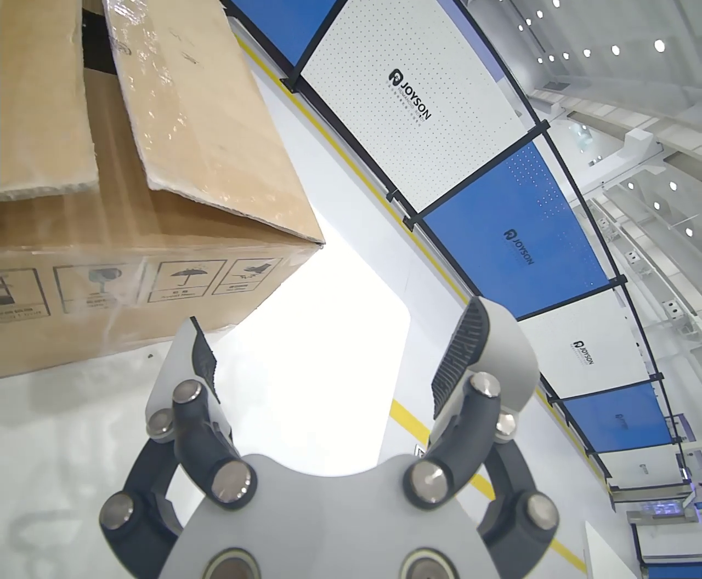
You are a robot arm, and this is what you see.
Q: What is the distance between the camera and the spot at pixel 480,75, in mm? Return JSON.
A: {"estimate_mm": 1661}
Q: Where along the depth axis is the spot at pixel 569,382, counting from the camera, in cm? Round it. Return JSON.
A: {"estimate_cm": 300}
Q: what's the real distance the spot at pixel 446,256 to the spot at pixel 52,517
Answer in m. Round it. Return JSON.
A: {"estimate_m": 2.79}
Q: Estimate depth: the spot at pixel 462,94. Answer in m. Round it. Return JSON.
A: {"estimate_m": 1.76}
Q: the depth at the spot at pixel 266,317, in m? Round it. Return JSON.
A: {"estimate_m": 0.33}
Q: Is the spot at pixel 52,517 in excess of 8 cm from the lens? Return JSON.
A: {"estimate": true}
